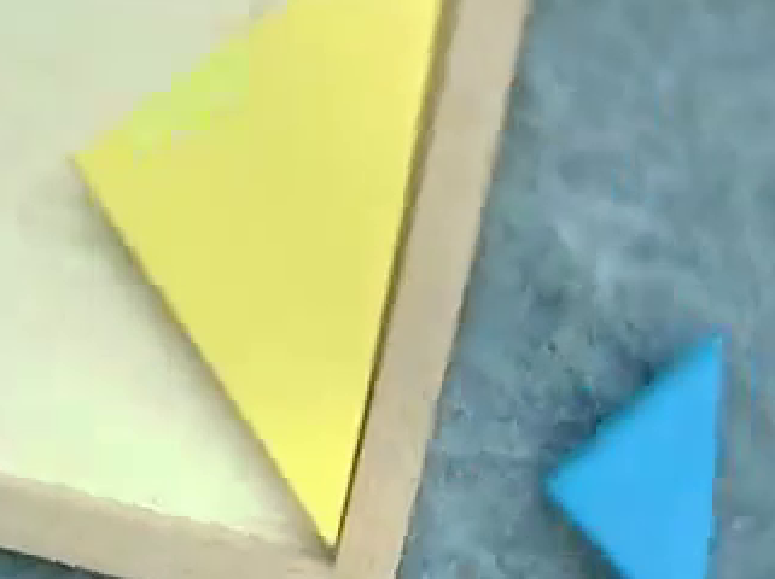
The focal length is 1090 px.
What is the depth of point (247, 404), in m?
0.163
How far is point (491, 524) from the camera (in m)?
0.172
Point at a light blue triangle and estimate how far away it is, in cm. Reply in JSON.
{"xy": [636, 488], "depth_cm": 16.0}
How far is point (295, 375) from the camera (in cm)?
16.2
